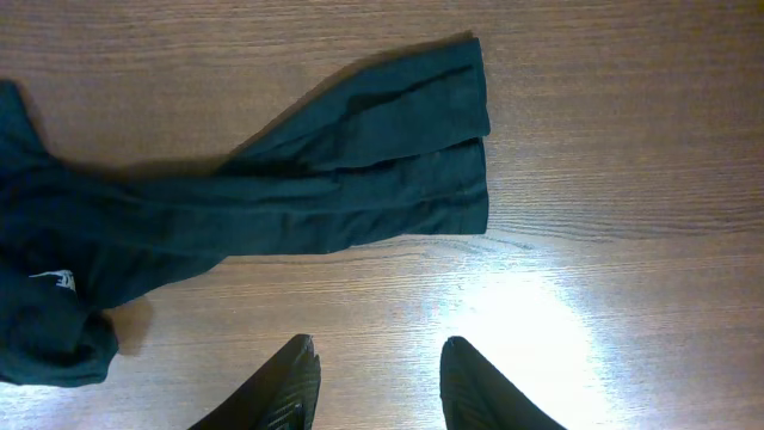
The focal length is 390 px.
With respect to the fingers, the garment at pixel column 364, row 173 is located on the left.
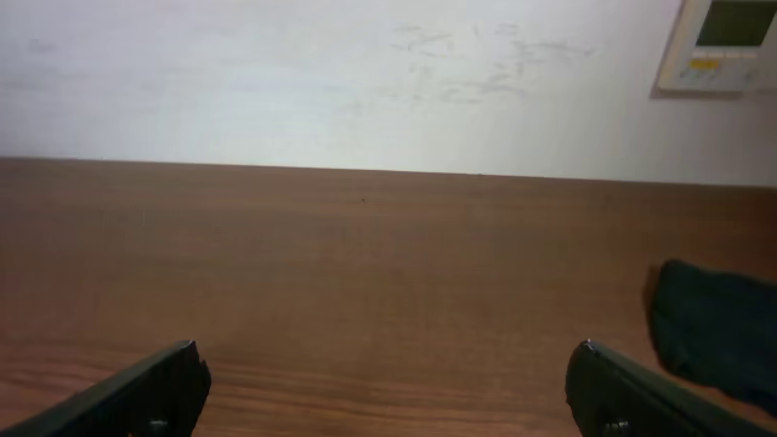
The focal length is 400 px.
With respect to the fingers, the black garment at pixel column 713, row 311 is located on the right.
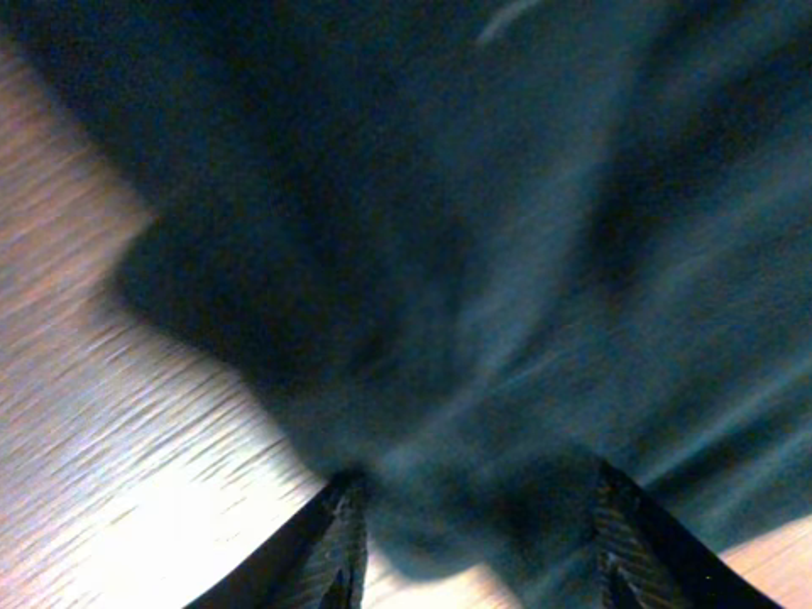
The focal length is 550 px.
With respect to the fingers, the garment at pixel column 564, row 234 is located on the right.
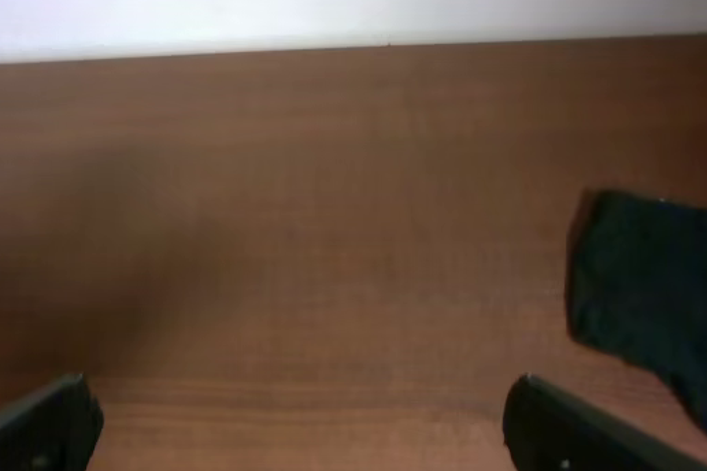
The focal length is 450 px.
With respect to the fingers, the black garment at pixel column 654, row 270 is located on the right.
